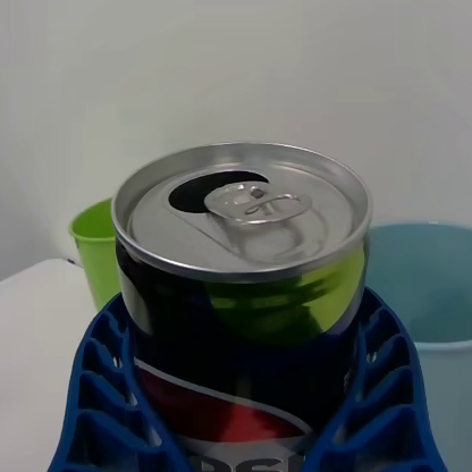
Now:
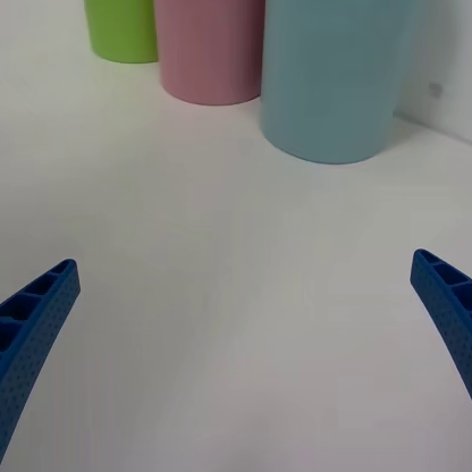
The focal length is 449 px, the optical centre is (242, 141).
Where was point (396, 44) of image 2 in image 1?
out of view
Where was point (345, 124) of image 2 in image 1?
out of view
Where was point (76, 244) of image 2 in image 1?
out of view
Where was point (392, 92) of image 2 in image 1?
out of view
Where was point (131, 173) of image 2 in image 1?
out of view
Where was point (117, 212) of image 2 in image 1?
out of view
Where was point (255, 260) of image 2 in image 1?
out of view
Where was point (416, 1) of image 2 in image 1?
out of view
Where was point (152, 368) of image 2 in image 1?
out of view
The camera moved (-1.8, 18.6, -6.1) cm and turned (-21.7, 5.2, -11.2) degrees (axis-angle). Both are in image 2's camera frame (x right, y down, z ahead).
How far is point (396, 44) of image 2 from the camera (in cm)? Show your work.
Same point in image 1: out of view, so can't triangulate
Estimated depth ~ 41.0 cm
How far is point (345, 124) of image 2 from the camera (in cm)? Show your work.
Same point in image 1: out of view, so can't triangulate
Estimated depth ~ 44.9 cm
